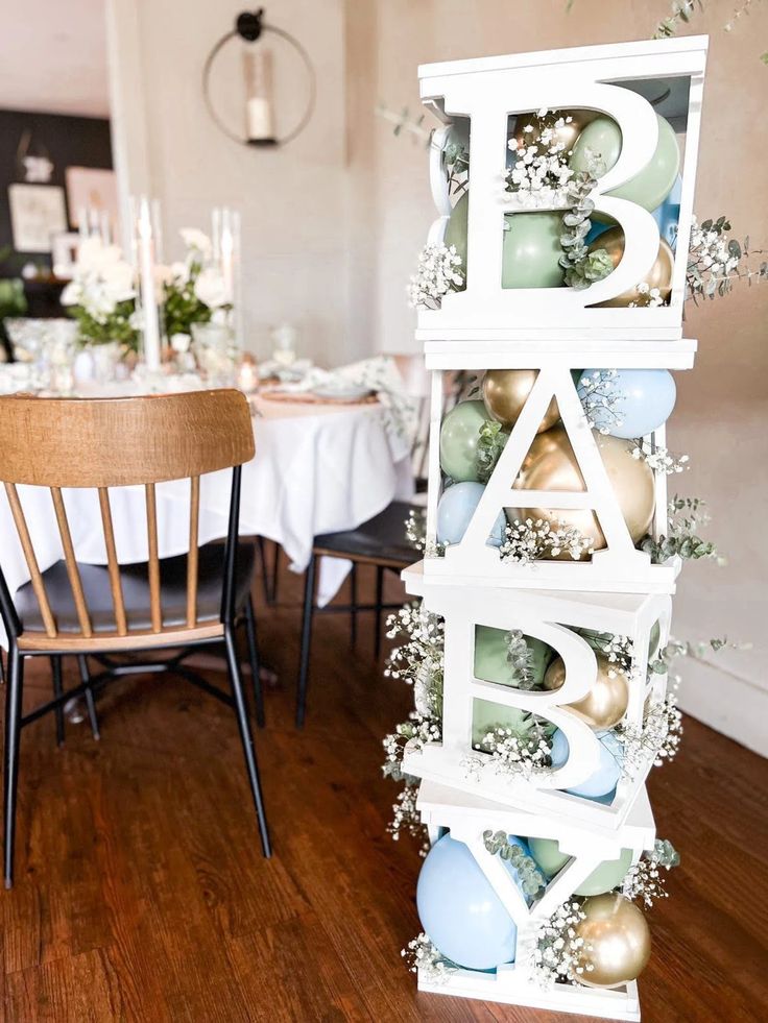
Need to know the nearer one: the white flower arrangement at pixel (102, 294) or point (613, 565). Answer: point (613, 565)
Tell me if point (510, 556) is nearer to the camera than 3 feet. Answer: no
Give me the depth of the eucalyptus sprig at pixel (579, 230). Report lengths in feet. Round it. Say it as you would aloud. Answer: four feet
Work out how far the white flower arrangement at pixel (102, 294) is from the sage green balloon at pixel (519, 246). Report lengths in feet. Round it. Say it as you would aloud. Answer: four feet
What's the distance from my viewpoint to the gold metallic balloon at pixel (568, 477), in feet? Round it. Say it as you would aloud. Answer: four feet
What's the spatial distance between point (633, 155) and the gold metallic balloon at pixel (568, 477), in feet? Round it. Say it as you would aloud. Answer: one foot
